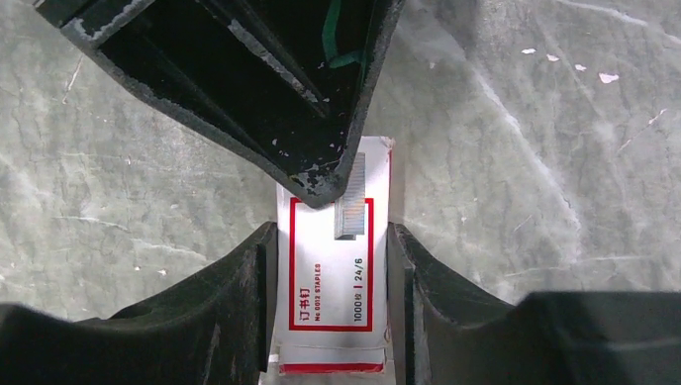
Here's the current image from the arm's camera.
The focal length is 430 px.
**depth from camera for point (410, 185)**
154 millimeters

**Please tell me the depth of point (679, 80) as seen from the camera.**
150 millimeters

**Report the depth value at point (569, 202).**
152 millimeters

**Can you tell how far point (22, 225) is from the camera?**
159 millimeters

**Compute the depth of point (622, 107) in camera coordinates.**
151 millimeters

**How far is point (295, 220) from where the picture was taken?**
142 millimeters

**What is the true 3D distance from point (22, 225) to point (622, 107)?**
222 millimeters

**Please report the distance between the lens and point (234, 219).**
156 millimeters

